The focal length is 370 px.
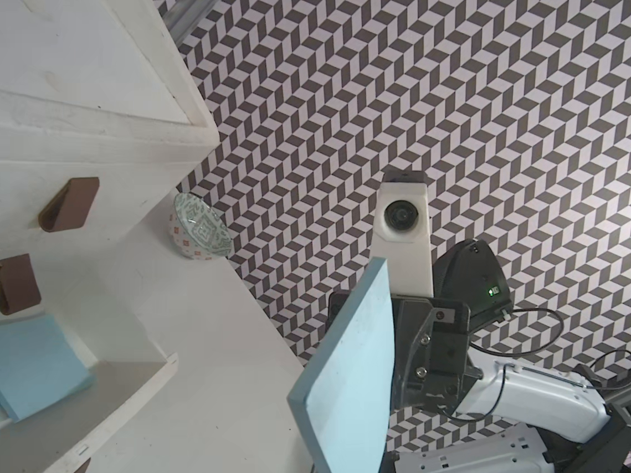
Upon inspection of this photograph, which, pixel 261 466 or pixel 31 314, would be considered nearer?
pixel 31 314

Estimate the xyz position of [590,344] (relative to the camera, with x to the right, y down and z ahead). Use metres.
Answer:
(0.535, 0.196, 0.691)

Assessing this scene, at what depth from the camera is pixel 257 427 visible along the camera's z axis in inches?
21.34

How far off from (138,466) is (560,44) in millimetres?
817

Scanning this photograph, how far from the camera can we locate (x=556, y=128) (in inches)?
25.44

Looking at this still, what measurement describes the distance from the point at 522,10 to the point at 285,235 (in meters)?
0.54

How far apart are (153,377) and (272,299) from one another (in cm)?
45.7

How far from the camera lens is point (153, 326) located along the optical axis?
492 millimetres

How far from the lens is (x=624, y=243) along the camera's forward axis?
652 mm

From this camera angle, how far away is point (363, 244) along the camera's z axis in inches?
29.59

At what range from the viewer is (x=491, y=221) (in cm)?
69.3

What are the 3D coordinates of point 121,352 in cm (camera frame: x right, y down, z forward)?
(-20.4, 11.7, 38.8)

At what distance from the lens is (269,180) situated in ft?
2.52

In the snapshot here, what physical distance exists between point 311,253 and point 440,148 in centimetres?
31.1

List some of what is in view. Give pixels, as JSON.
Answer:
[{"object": "held note", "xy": [348, 401]}]

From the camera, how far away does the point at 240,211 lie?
78.7cm

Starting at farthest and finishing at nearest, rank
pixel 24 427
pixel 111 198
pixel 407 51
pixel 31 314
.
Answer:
1. pixel 407 51
2. pixel 31 314
3. pixel 24 427
4. pixel 111 198

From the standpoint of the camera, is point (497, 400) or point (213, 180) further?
point (213, 180)
